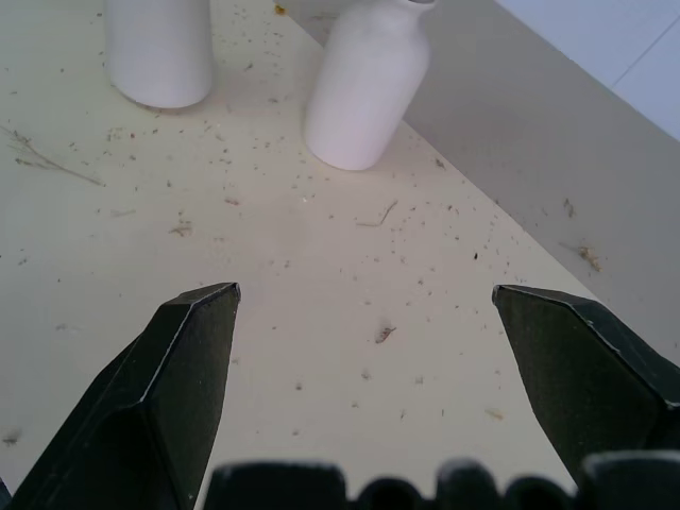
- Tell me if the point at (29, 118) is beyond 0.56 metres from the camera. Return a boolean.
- false
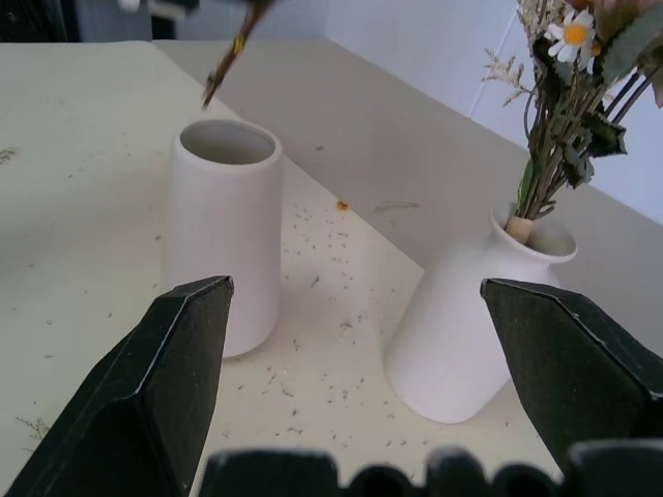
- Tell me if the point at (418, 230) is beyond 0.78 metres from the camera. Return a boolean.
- false
